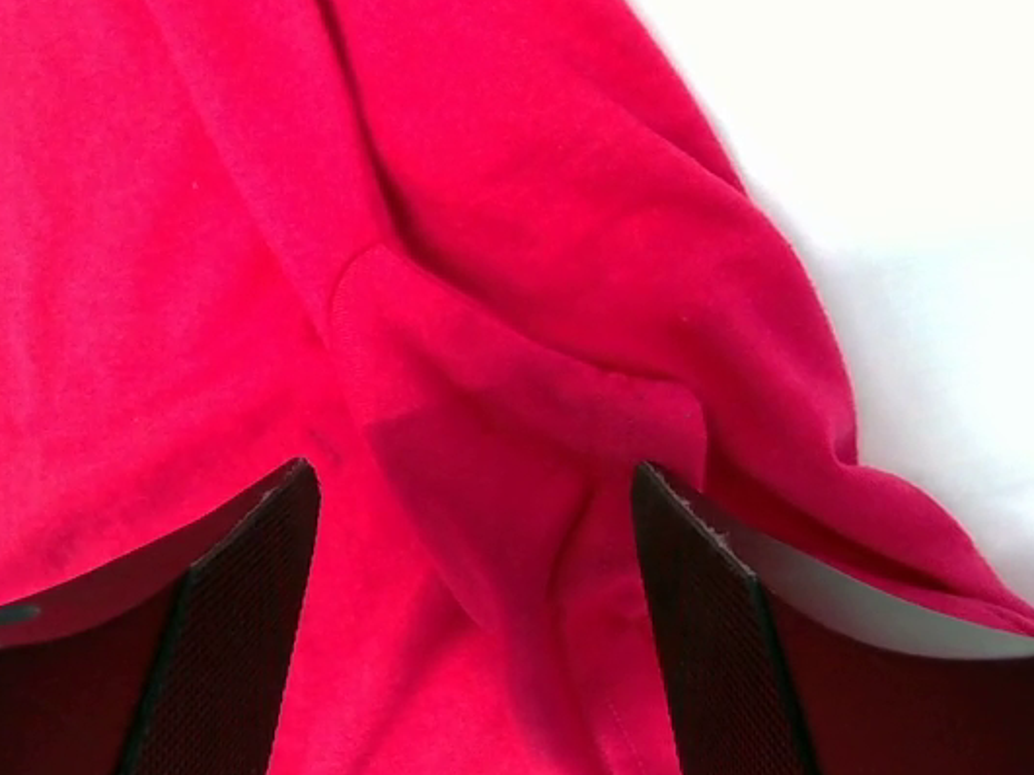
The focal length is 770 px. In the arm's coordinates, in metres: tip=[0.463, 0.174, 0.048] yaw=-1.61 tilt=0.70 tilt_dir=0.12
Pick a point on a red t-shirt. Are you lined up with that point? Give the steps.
Red t-shirt: at (501, 407)
Going straight down, the gripper lands at: (480, 458)
Offset right in the image: about 0.005 m
Offset up in the image: about 0.011 m
Image right, in the arm's axes = (cos(yaw), sin(yaw)) = (cos(-1.61), sin(-1.61)) = (-0.039, -0.999)
Image up, in the arm's axes = (-sin(yaw), cos(yaw)) = (0.999, -0.039)
Move = offset right * image right + offset up * image up = 0.005 * (-0.039, -0.999) + 0.011 * (0.999, -0.039) = (0.011, -0.005) m
Goal = tip + move = (0.463, 0.174) + (0.011, -0.005) = (0.474, 0.169) m
Distance to move = sqrt(0.011^2 + (-0.005)^2) = 0.012 m
Lined up (within 0.02 m)? 0.012 < 0.02, so yes
